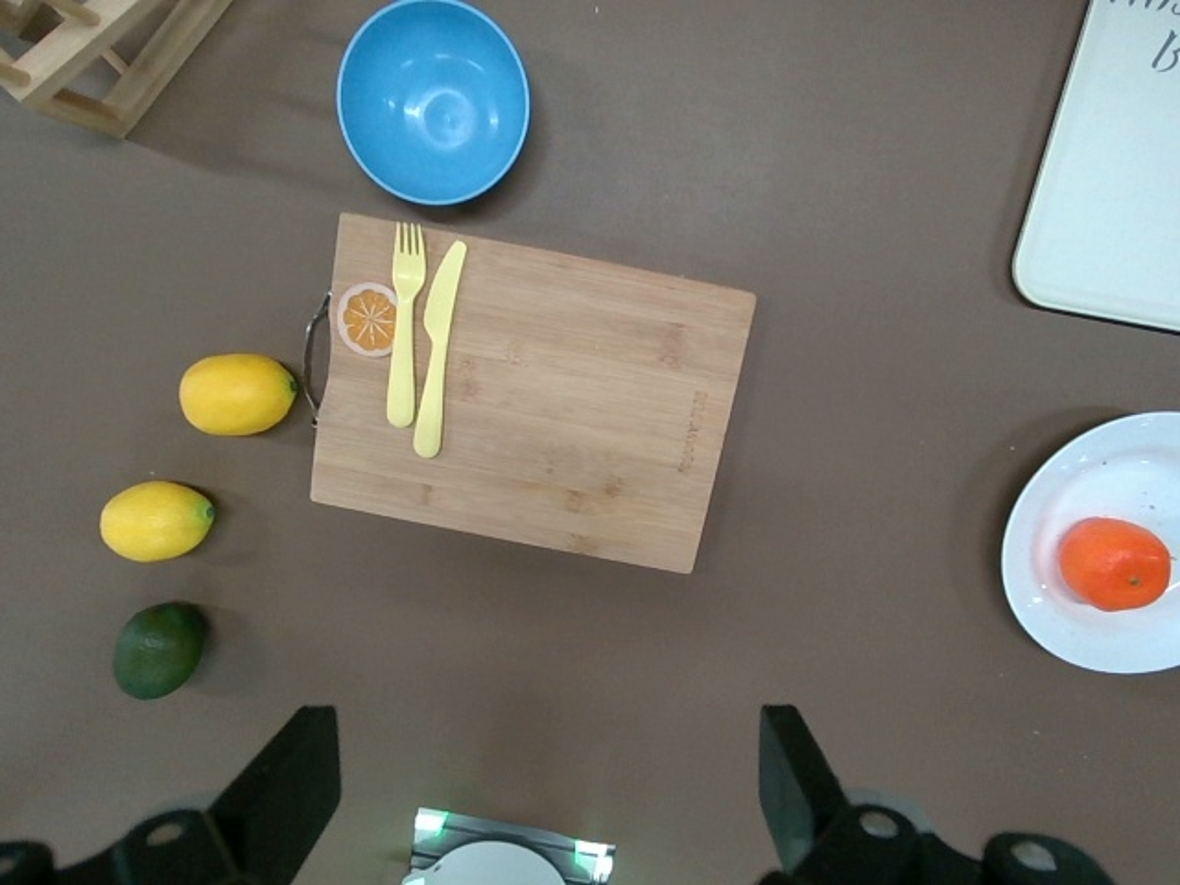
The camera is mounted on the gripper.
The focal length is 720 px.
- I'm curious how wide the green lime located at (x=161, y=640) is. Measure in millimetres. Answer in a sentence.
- The estimated width of the green lime located at (x=161, y=640) is 65 mm.
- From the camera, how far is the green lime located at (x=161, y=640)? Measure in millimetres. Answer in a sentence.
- Seen from the camera, the green lime located at (x=161, y=640) lies at a depth of 594 mm.
